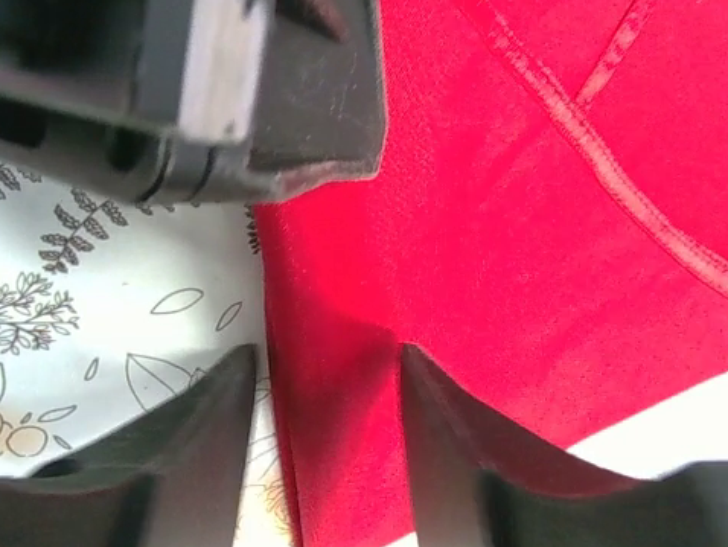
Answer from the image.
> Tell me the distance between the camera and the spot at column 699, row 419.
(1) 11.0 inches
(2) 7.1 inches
(1) 11.0 inches
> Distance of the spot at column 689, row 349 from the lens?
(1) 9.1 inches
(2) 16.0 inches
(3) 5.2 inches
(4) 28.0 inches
(1) 9.1 inches
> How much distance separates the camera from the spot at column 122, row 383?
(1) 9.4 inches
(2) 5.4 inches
(2) 5.4 inches
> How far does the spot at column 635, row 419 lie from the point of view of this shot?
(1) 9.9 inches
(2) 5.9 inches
(1) 9.9 inches
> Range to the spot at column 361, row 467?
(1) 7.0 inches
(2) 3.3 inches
(1) 7.0 inches
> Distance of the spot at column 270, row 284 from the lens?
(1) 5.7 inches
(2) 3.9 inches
(1) 5.7 inches
